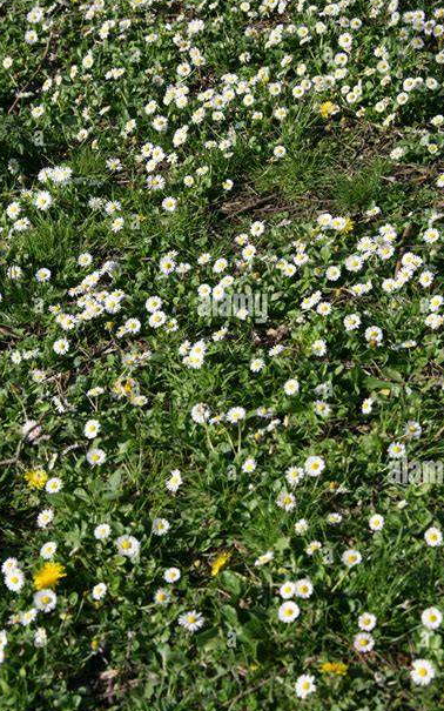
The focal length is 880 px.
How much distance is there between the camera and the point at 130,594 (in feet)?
10.8

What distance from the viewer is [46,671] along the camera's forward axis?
10.2 ft

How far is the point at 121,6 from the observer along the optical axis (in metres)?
5.89

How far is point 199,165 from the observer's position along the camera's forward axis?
4859mm

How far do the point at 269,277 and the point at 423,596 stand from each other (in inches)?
68.3

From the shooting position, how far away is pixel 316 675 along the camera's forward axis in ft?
9.74

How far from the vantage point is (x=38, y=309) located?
14.4 ft

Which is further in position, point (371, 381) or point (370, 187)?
point (370, 187)

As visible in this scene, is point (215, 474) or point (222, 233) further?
point (222, 233)

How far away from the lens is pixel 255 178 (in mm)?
4791

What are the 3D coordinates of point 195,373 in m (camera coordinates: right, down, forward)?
(-0.12, 0.08, 3.89)

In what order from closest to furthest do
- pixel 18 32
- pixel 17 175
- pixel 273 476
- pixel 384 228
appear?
pixel 273 476 < pixel 384 228 < pixel 17 175 < pixel 18 32

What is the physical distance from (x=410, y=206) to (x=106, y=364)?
1697mm

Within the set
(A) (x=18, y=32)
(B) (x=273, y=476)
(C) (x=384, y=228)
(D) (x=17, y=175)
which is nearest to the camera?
(B) (x=273, y=476)

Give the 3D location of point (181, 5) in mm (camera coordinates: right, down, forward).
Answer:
(-269, -2327, 5829)

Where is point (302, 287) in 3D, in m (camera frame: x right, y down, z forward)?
(0.38, -0.32, 4.15)

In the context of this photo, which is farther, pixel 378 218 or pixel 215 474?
pixel 378 218

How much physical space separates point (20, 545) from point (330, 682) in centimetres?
134

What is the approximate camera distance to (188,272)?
4.38 m

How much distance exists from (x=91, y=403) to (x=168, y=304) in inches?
25.6

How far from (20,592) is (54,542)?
22 centimetres

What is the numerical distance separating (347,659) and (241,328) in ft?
5.28

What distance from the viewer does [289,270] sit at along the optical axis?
419 cm
